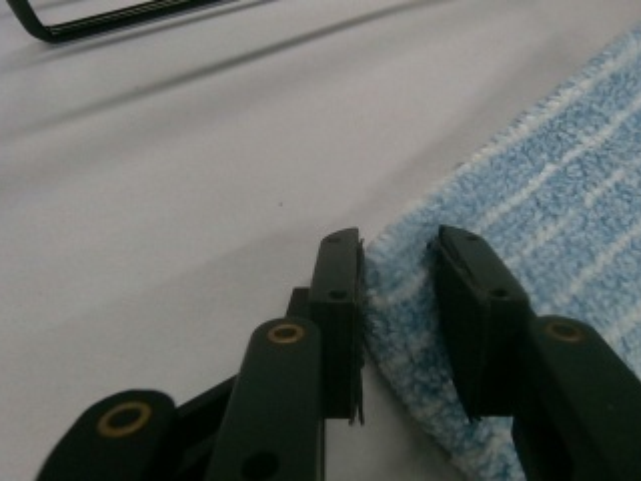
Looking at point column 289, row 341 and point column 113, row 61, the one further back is point column 113, row 61.
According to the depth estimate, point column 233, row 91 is 13 cm from the camera.
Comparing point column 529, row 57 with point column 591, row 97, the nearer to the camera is point column 591, row 97.
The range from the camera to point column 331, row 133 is 13 cm.
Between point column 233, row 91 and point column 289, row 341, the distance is 9 cm.
